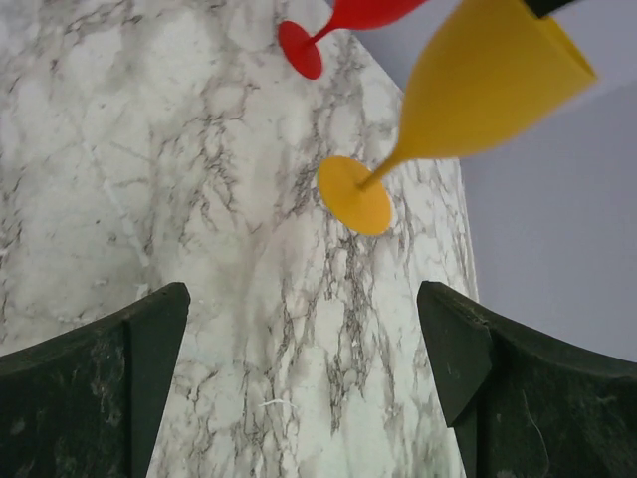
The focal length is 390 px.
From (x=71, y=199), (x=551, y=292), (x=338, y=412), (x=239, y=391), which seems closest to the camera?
(x=71, y=199)

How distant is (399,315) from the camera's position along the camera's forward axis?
47.7cm

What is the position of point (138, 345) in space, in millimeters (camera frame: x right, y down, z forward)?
(-50, 29, 107)

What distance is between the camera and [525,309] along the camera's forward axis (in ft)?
2.080

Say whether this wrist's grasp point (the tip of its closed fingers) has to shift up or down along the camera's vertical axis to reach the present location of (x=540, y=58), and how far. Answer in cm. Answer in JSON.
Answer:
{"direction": "up", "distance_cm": 10.3}

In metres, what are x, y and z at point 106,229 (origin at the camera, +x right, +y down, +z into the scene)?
(-0.137, -0.007, 0.249)

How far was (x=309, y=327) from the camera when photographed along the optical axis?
359 mm

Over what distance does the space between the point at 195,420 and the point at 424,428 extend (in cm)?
29.8

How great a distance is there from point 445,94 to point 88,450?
0.702 feet

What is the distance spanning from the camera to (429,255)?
583mm

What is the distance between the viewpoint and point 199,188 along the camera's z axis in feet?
1.021

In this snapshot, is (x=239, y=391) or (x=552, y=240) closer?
(x=239, y=391)

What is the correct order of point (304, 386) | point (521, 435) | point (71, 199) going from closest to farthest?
point (521, 435) → point (71, 199) → point (304, 386)

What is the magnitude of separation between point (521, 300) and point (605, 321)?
120mm

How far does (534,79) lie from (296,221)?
0.243 meters

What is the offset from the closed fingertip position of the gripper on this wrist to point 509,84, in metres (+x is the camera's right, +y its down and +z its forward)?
(0.100, -0.095, 0.042)

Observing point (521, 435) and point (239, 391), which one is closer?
point (521, 435)

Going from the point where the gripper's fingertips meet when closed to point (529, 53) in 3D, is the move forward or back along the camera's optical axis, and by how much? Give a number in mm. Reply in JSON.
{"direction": "forward", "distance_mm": 31}

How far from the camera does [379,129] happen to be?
1.874 ft

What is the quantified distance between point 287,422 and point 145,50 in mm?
317

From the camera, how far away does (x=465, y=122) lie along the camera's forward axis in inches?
8.41

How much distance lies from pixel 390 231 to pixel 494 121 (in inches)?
12.28

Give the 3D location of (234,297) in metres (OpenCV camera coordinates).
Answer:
(-0.067, 0.044, 0.308)

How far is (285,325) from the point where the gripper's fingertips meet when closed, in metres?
0.199

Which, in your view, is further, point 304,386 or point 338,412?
point 338,412

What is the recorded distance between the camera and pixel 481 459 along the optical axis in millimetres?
96

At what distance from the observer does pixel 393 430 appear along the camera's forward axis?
16.12 inches
